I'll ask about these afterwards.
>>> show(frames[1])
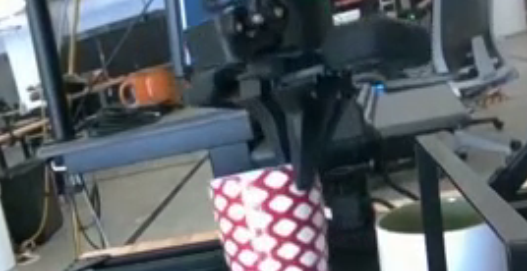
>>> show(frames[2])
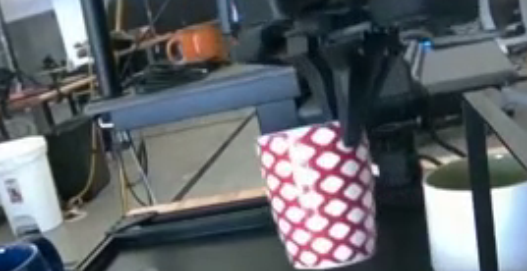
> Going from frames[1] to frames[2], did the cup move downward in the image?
no
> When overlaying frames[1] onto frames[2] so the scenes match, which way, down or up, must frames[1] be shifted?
up
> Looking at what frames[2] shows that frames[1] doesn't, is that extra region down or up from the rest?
down
